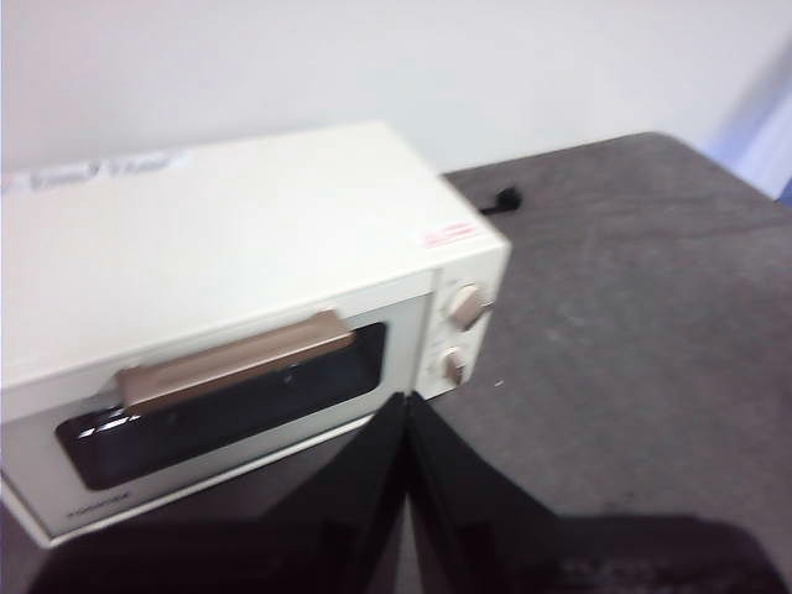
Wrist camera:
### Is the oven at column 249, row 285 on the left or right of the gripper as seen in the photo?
left

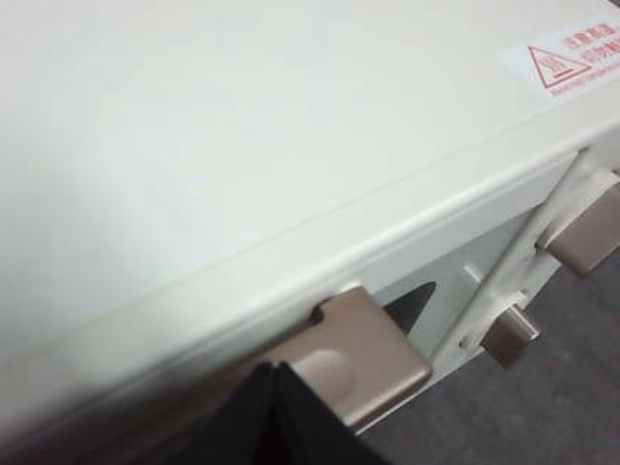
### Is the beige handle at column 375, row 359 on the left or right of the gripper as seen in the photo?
right

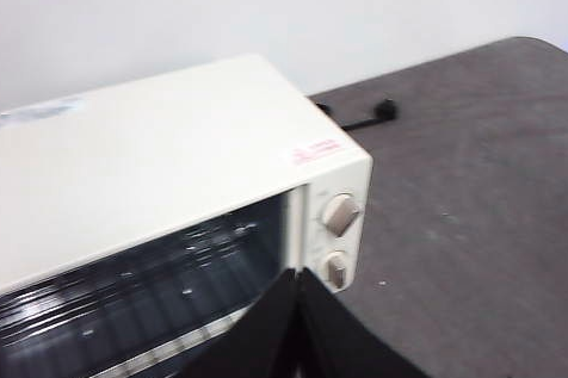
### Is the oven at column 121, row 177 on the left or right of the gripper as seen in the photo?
left

